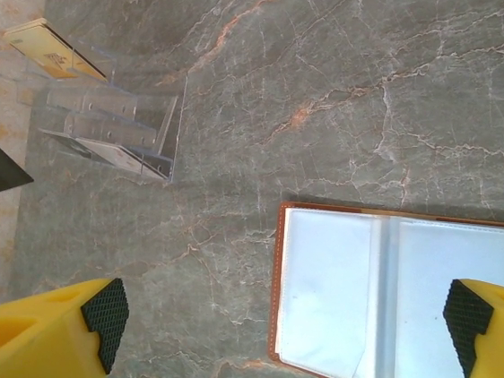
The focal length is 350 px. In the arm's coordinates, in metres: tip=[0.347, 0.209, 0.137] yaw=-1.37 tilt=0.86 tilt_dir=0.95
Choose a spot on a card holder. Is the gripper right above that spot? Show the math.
Card holder: pixel (388, 284)
Where the gripper would land: (419, 254)
Offset right in the picture ≈ -0.018 m
Offset up in the picture ≈ -0.017 m
Picture right, in the arm's axes = (cos(yaw), sin(yaw)) = (cos(-1.37), sin(-1.37)) = (0.199, -0.980)
Picture up, in the arm's axes = (-sin(yaw), cos(yaw)) = (0.980, 0.199)
Move = offset right · picture right + offset up · picture up = -0.018 · (0.199, -0.980) + (-0.017) · (0.980, 0.199) = (-0.020, 0.014) m
Goal = tip + move = (0.347, 0.209) + (-0.020, 0.014) = (0.327, 0.223) m
Length of the move = √((-0.020)² + 0.014²) = 0.024 m
Lined up (within 0.02 m)? 0.024 ≥ 0.02, so no
